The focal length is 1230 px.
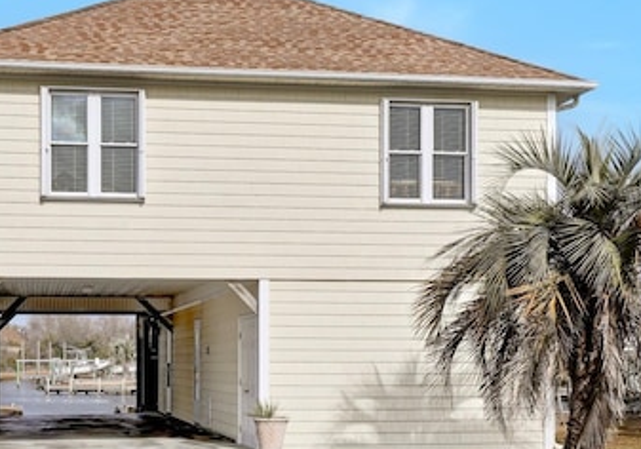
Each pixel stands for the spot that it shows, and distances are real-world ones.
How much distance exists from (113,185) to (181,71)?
202 centimetres

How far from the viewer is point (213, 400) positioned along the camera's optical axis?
23833mm

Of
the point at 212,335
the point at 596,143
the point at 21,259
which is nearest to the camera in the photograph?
the point at 596,143

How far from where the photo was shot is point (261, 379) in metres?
19.0

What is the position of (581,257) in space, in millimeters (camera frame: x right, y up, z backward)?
(3025, -389, -14586)

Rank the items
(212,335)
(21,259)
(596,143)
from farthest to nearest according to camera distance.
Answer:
(212,335), (21,259), (596,143)

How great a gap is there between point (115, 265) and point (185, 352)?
9.71 m

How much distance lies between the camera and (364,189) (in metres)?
19.5

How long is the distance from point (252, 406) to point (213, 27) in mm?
6290

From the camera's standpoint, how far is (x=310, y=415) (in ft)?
62.8

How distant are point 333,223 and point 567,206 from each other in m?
4.98

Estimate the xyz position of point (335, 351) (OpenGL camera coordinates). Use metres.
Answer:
(0.23, -1.98, -19.30)

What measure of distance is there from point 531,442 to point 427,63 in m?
6.23

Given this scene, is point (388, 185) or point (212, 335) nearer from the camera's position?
point (388, 185)

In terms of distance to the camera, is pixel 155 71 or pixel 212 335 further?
pixel 212 335

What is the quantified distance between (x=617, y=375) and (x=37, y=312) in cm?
2045

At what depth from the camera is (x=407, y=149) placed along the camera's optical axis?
1971 cm

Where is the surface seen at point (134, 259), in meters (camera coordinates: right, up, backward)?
(-2.83, -0.53, -18.60)

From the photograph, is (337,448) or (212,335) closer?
(337,448)

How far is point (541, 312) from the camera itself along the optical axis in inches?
559

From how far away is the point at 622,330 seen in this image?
1447cm

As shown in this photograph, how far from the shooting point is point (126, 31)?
19794mm

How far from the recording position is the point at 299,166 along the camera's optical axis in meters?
19.3
